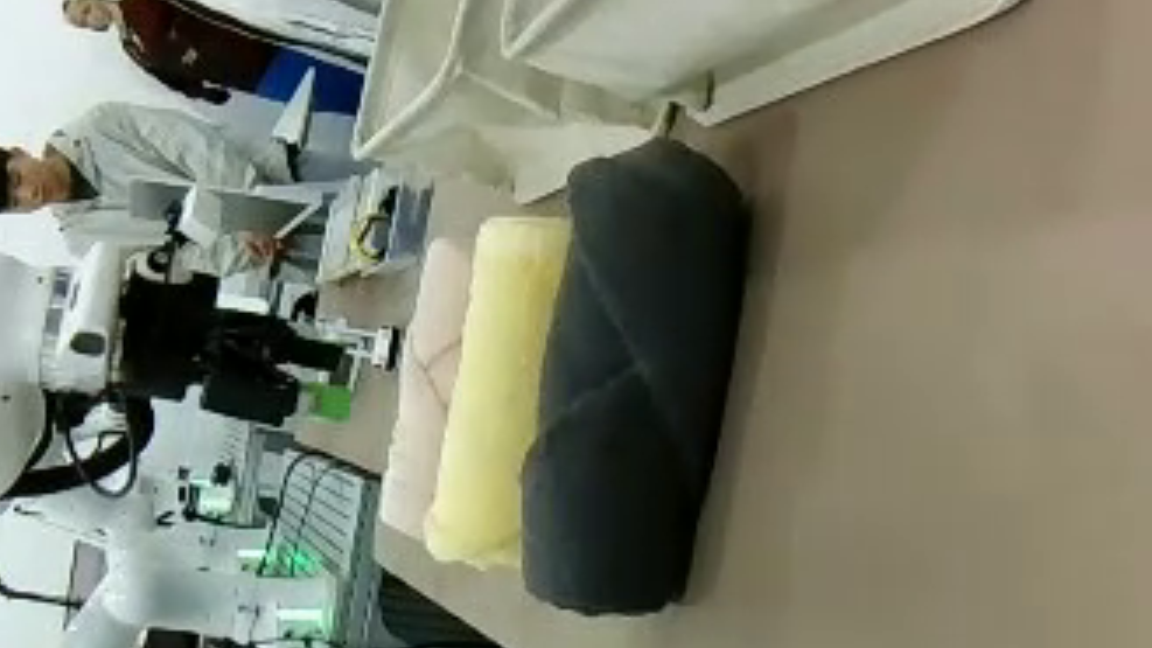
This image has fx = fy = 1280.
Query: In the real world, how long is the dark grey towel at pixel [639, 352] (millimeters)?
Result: 215 millimeters.
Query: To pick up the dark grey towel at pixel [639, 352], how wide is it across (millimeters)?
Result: 85 millimeters.
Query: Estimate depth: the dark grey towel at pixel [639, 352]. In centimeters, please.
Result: 56.3 centimeters.
